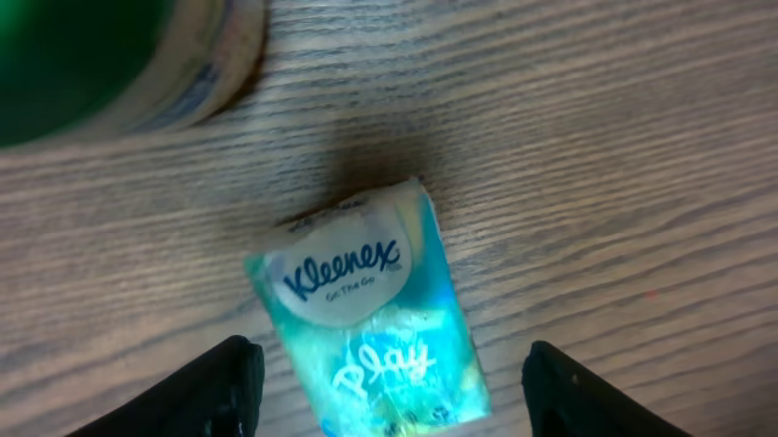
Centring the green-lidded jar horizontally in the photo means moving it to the right.
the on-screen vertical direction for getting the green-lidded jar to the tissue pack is down
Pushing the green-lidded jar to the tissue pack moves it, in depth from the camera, farther
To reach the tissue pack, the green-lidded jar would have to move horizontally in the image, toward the right.
